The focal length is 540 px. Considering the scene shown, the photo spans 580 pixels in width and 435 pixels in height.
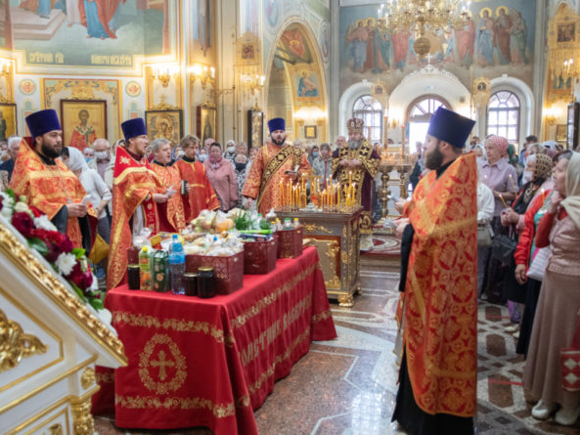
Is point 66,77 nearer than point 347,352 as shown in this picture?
No

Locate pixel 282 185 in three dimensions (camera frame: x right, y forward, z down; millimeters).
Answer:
(-94, 6283, -377)

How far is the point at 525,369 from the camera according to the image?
3.76 m

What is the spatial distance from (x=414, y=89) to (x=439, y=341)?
21179 millimetres

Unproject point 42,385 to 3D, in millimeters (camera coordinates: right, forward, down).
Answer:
(-646, 1375, 439)

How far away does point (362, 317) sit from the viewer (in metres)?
5.75

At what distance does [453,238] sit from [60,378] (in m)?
2.24

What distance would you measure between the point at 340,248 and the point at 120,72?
10.2 meters

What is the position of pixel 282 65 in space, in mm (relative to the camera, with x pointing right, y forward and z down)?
(-325, 21772, -6186)

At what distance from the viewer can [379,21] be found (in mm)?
12956

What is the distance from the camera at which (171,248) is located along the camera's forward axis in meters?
3.40

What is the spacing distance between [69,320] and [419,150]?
14272 millimetres

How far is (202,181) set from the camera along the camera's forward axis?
654 centimetres

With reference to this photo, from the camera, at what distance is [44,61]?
13.4 m

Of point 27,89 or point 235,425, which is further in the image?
point 27,89

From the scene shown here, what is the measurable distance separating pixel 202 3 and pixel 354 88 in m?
10.4

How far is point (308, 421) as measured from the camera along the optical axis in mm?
3540

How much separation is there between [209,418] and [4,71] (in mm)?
12421

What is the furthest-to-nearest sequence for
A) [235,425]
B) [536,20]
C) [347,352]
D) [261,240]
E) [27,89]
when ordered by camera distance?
[536,20]
[27,89]
[347,352]
[261,240]
[235,425]

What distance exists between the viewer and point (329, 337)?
5.00m

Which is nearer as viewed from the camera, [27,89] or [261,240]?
[261,240]

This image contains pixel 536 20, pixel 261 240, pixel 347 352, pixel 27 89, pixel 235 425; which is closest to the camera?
pixel 235 425

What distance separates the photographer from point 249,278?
12.4 feet
